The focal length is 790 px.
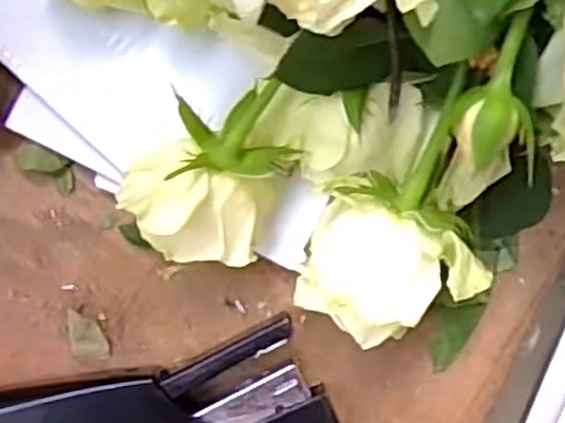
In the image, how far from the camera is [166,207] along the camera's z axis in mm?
251

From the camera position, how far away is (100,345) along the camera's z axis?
30.4 cm

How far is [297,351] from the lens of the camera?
0.307 m

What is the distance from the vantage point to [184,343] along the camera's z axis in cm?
30.6

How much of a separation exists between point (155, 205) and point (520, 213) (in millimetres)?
145

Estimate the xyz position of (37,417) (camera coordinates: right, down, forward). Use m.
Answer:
(-0.088, 0.074, 0.288)

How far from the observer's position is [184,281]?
307 millimetres

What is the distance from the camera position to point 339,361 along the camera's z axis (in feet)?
1.016

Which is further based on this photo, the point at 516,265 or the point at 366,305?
the point at 516,265

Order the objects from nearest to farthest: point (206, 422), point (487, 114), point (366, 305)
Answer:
point (487, 114)
point (366, 305)
point (206, 422)

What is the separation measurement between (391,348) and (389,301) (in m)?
0.057

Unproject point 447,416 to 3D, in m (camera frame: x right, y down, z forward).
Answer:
(0.065, 0.080, 0.307)

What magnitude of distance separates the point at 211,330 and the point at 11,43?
0.130m

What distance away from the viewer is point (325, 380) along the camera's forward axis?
309 mm

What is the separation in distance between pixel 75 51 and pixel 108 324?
4.05 inches

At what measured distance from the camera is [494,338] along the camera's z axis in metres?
0.309

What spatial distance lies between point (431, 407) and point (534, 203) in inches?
3.55

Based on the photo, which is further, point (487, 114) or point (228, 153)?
point (228, 153)

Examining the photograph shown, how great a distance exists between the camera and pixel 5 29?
29.4 cm

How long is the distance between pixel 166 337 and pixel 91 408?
0.038 m

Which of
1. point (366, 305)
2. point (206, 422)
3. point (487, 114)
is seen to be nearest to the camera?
point (487, 114)

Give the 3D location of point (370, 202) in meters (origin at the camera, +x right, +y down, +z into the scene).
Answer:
(0.029, -0.003, 0.258)

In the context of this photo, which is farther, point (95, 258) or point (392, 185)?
point (95, 258)
